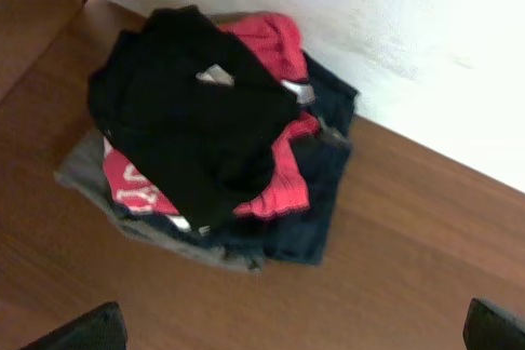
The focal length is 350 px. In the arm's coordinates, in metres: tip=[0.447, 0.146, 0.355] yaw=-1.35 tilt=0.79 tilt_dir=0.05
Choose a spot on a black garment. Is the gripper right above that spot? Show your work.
Black garment: pixel (194, 129)
Spot straight below the gripper: (247, 312)
Offset right in the picture ≈ -0.062 m
Offset up in the picture ≈ 0.163 m
Picture right, in the arm's axes = (cos(yaw), sin(yaw)) = (cos(-1.35), sin(-1.35)) = (0.219, -0.976)
Picture up, in the arm's axes = (-sin(yaw), cos(yaw)) = (0.976, 0.219)
Move = offset right × picture right + offset up × picture up = -0.062 × (0.219, -0.976) + 0.163 × (0.976, 0.219) = (0.146, 0.096) m
Target = tip + move = (0.447, 0.146) + (0.146, 0.096) = (0.593, 0.242) m
Length of the move = √(0.146² + 0.096²) = 0.175 m
Lined up (within 0.02 m)? 0.175 ≥ 0.02, so no
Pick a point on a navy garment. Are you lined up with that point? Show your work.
Navy garment: pixel (286, 238)
Spot straight below the gripper: (247, 312)
Offset right in the picture ≈ 0.039 m
Offset up in the picture ≈ 0.082 m
Picture right, in the arm's axes = (cos(yaw), sin(yaw)) = (cos(-1.35), sin(-1.35)) = (0.219, -0.976)
Picture up, in the arm's axes = (-sin(yaw), cos(yaw)) = (0.976, 0.219)
Move = offset right × picture right + offset up × picture up = 0.039 × (0.219, -0.976) + 0.082 × (0.976, 0.219) = (0.089, -0.020) m
Target = tip + move = (0.447, 0.146) + (0.089, -0.020) = (0.536, 0.126) m
Length of the move = √(0.089² + (-0.020)²) = 0.091 m
Lined up (within 0.02 m)? 0.091 ≥ 0.02, so no
